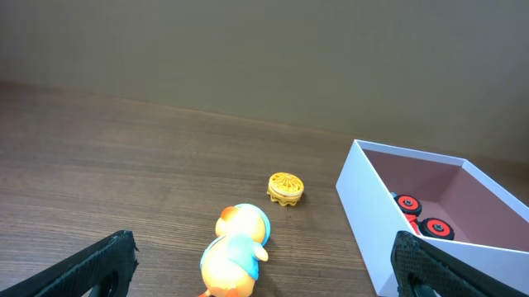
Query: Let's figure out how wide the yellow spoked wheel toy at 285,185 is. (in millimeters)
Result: The yellow spoked wheel toy at 285,185: about 47 millimeters.
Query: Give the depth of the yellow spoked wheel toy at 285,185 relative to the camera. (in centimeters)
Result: Close to 38.4 centimeters.
